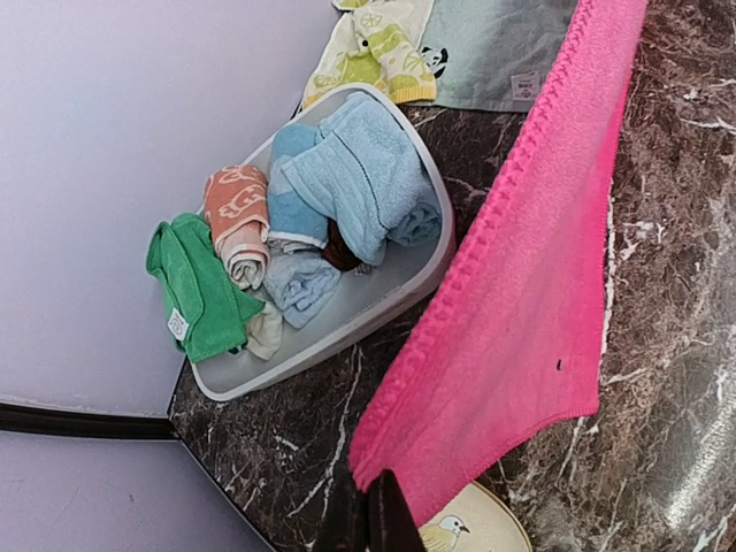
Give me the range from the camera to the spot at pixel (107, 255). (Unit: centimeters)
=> 47.1 cm
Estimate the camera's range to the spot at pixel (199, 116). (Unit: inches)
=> 19.9 in
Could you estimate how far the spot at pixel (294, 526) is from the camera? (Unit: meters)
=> 0.398 m
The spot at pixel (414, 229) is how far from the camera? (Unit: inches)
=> 14.5 in
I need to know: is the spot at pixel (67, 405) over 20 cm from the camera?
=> yes
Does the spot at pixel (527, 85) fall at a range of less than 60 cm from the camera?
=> yes
